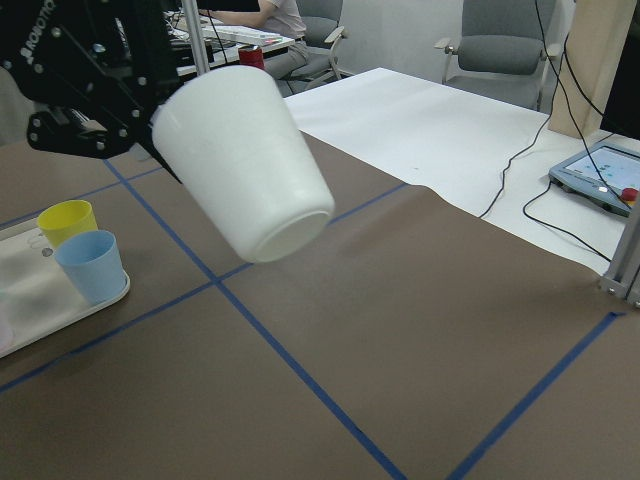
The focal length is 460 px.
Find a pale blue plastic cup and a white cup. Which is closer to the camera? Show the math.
Pale blue plastic cup: at (87, 257), depth ≈ 65.1 cm
White cup: at (270, 189), depth ≈ 27.5 cm
Compare the depths: 27.5 < 65.1
Closer to the camera: white cup
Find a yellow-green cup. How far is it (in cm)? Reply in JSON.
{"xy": [67, 219], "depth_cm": 70.6}
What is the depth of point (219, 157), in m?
0.28
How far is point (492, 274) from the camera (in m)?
0.64
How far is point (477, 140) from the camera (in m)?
1.21
